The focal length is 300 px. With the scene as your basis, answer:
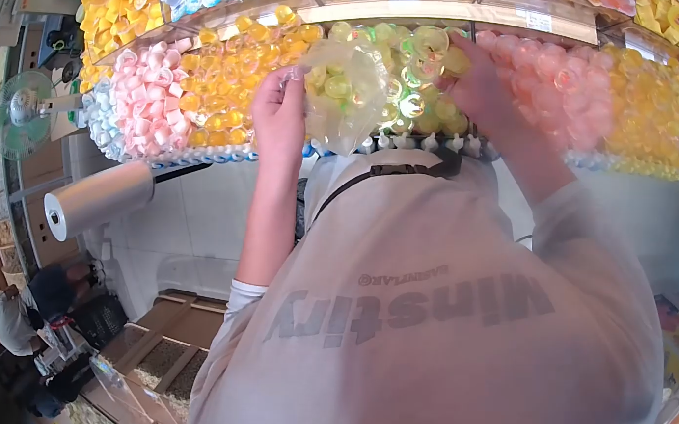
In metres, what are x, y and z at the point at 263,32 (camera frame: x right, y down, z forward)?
(-0.161, -0.360, 0.518)

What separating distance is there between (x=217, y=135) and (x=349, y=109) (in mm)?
290

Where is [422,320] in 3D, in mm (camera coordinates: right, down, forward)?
(62, 83, 215)

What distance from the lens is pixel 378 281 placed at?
0.26m

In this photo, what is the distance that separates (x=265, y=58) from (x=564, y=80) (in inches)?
21.69

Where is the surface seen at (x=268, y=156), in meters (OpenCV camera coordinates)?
(-0.082, -0.064, 0.338)

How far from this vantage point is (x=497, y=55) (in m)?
0.48

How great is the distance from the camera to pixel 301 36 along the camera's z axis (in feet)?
1.72

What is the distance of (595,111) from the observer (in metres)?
0.40

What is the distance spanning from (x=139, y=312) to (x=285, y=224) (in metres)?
2.40

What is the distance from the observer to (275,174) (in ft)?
1.13

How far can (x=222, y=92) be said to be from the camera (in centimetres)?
56.2

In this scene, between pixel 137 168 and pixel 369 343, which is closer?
pixel 369 343

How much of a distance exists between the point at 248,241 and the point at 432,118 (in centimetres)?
40.8

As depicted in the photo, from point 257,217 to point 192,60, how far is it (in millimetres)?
468

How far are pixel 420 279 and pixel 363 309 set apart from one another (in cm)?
5.7

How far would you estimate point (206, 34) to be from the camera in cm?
56.2

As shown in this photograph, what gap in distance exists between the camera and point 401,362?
18.9 cm

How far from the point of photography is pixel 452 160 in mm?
438
